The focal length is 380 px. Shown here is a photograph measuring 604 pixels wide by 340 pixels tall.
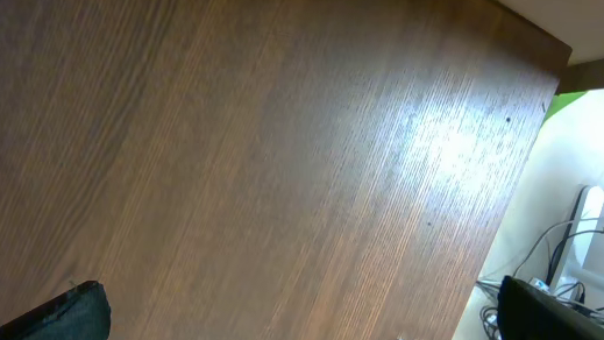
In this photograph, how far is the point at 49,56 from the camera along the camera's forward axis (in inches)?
11.90

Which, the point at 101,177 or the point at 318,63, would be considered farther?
the point at 318,63

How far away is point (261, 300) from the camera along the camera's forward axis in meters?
0.363

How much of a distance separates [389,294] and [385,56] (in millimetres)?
239

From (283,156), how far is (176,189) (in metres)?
0.102

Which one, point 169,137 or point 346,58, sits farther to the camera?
point 346,58

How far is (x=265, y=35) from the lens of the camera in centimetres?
34.1

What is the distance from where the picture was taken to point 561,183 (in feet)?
3.916

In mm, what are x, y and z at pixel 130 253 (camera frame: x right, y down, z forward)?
(-153, 74, 332)

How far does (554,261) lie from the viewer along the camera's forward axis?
3.999 ft

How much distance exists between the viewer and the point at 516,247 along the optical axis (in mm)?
1184

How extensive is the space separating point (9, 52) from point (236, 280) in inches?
10.75

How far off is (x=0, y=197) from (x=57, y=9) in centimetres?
16.3

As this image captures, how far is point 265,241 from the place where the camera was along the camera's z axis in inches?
14.13

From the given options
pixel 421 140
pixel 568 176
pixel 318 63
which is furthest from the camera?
pixel 568 176

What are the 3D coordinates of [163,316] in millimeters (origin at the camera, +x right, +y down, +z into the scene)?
(-128, 135, 344)

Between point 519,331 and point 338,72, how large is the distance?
0.998 ft

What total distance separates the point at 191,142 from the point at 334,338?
240 millimetres

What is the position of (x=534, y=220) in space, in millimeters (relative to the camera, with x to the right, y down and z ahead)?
(719, 157, 1188)

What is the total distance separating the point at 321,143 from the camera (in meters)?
0.362

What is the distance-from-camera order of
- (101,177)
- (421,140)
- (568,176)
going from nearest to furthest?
(101,177), (421,140), (568,176)

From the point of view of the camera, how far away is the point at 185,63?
0.327 metres

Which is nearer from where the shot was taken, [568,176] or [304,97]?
[304,97]
